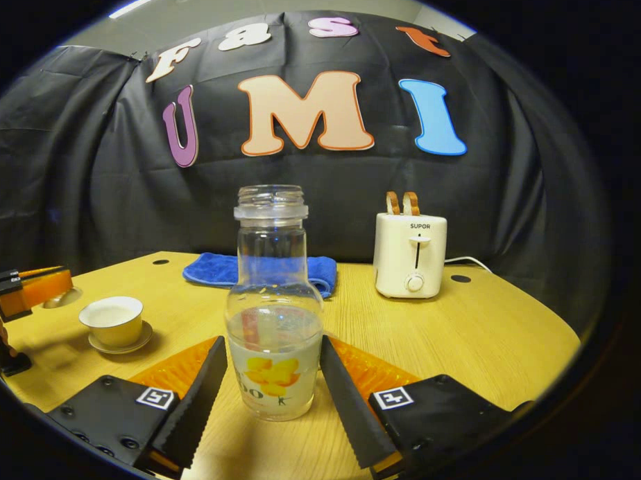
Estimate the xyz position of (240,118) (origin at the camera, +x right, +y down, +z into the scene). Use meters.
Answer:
(-0.212, -0.403, 0.526)

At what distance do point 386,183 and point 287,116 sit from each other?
321 mm

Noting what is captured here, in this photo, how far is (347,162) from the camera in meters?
0.516

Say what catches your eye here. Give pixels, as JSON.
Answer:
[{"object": "water bottle", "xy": [273, 315]}]

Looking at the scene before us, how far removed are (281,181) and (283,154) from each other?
0.080 m

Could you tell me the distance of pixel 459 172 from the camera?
47.7cm

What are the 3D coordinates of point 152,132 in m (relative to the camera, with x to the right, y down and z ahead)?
(-0.616, -0.488, 0.579)

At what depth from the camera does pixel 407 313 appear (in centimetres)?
31.7

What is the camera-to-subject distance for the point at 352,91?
1.518 ft

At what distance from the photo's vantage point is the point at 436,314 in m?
0.303

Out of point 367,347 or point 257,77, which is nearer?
point 367,347

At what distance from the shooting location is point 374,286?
438 millimetres

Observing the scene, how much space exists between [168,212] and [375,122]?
2.343 feet

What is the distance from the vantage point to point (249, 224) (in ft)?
0.335

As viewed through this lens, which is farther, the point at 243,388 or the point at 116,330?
the point at 116,330

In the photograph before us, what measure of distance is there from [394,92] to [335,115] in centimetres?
19.4

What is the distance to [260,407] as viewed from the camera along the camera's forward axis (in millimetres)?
107

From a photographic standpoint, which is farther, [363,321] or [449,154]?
[449,154]
